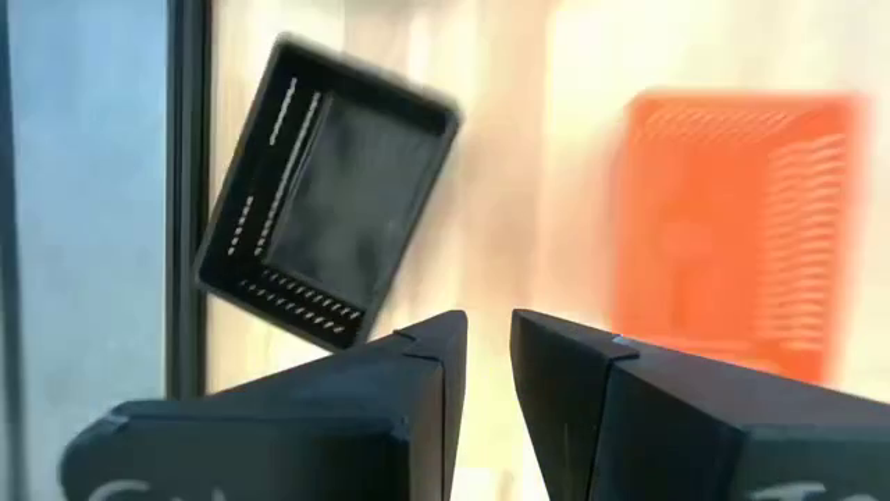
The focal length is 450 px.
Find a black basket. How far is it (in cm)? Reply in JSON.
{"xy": [348, 138], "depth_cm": 29.3}
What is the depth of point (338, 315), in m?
0.284
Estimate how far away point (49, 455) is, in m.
0.355
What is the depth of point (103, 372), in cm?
34.1
